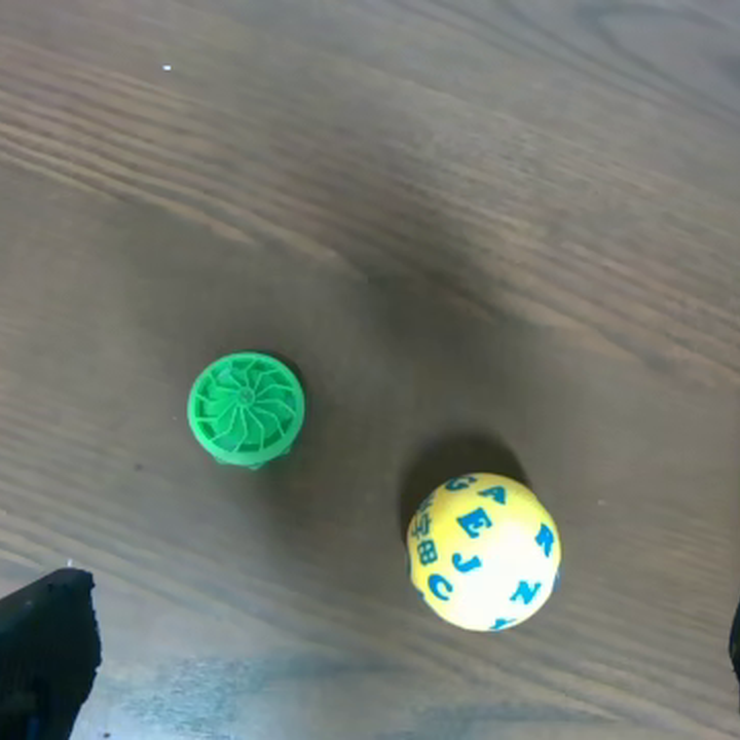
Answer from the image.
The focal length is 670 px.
Input: Which way, up or down in the image, would the green round toy have to slide to end up at the ball?
Output: Down.
Input: Determine whether the gripper fingers lie to the left or right of the green round toy in image coordinates.
Output: Right.
Input: Tell me if the ball is on the right or left side of the gripper as shown in the photo.
Output: Right.
